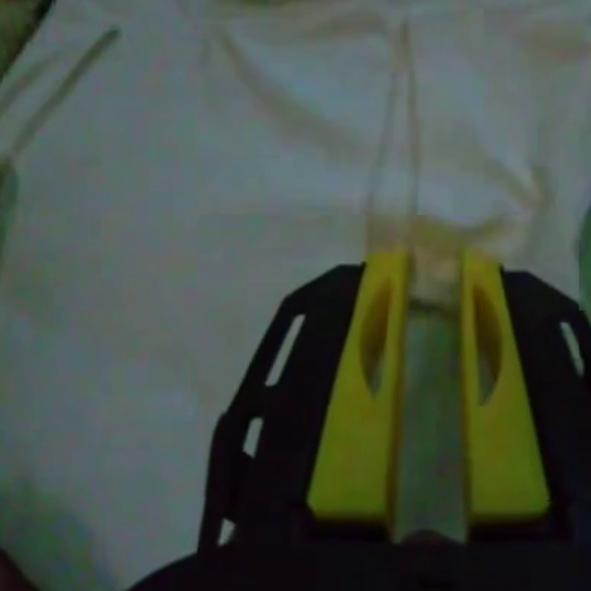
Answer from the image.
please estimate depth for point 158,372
about 11.5 inches

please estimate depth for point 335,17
about 13.0 inches

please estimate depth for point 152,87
about 14.4 inches

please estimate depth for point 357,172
about 10.8 inches

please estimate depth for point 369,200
about 10.4 inches

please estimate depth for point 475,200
about 9.4 inches

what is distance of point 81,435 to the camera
about 12.0 inches

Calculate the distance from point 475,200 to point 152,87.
about 12.1 inches

